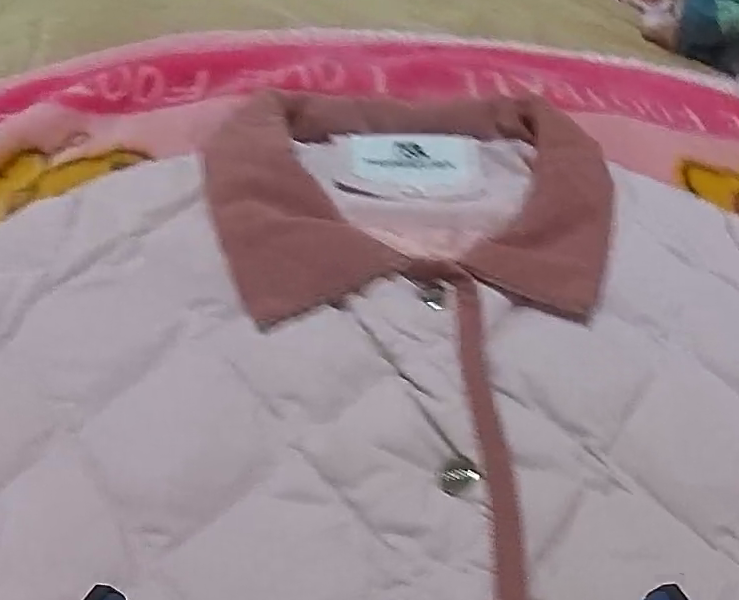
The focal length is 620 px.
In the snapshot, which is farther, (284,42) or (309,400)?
(284,42)

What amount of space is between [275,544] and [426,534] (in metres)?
0.056

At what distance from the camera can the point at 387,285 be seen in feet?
0.967

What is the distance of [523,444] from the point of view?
240 mm

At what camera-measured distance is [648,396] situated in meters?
0.255

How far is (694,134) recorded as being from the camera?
1.542 ft

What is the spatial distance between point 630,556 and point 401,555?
8.9 cm

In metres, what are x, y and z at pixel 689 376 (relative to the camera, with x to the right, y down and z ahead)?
(0.151, 0.031, 0.263)

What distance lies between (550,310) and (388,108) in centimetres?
19.9

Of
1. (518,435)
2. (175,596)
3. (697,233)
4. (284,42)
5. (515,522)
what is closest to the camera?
(175,596)

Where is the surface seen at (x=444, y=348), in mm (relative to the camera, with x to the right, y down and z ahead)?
(33, 21, 271)

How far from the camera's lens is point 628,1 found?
78.1cm

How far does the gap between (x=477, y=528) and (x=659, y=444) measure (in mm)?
91

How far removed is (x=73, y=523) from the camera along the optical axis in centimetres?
21.1

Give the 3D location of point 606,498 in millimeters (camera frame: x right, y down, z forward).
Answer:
(95, 76, 223)

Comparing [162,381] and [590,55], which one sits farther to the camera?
[590,55]

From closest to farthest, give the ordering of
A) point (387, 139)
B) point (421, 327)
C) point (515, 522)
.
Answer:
point (515, 522), point (421, 327), point (387, 139)

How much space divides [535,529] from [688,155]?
364 mm

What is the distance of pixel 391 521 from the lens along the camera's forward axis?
21.7 cm

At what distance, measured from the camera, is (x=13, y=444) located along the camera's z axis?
23.0 centimetres

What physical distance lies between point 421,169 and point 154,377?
8.00 inches

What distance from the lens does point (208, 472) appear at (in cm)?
23.0

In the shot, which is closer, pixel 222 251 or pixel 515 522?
pixel 515 522
